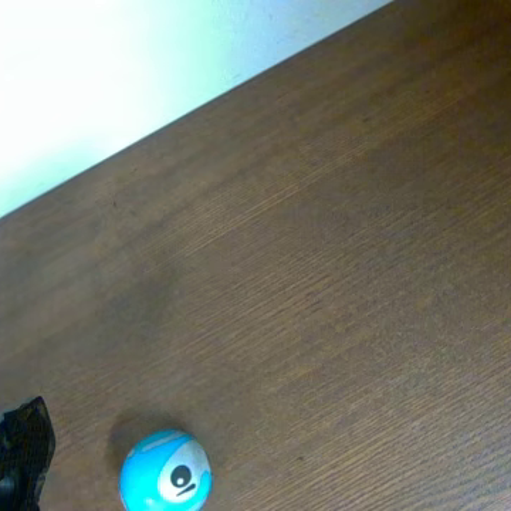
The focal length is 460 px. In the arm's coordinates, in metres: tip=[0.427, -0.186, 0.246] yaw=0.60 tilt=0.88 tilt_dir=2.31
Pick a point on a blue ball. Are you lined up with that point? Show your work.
Blue ball: at (168, 477)
Where the gripper would land if it went straight down: (332, 455)
Offset right in the image ≈ -0.098 m
Offset up in the image ≈ -0.014 m
Image right, in the arm's axes = (cos(yaw), sin(yaw)) = (cos(0.60), sin(0.60)) = (0.825, 0.565)
Image up, in the arm's axes = (-sin(yaw), cos(yaw)) = (-0.565, 0.825)
Move = offset right × image right + offset up × image up = -0.098 × (0.825, 0.565) + (-0.014) × (-0.565, 0.825) = (-0.073, -0.067) m
New position = tip + move = (0.427, -0.186) + (-0.073, -0.067) = (0.354, -0.253) m
Length of the move = √((-0.073)² + (-0.067)²) = 0.099 m
Lined up (within 0.02 m)? 0.099 ≥ 0.02, so no
